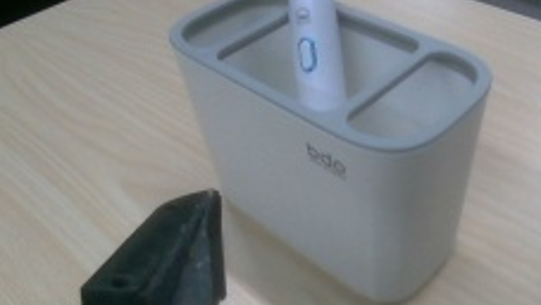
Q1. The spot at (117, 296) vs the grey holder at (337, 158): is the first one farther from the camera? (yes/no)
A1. No.

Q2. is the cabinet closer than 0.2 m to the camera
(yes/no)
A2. This image doesn't seem to have a cabinet in it.

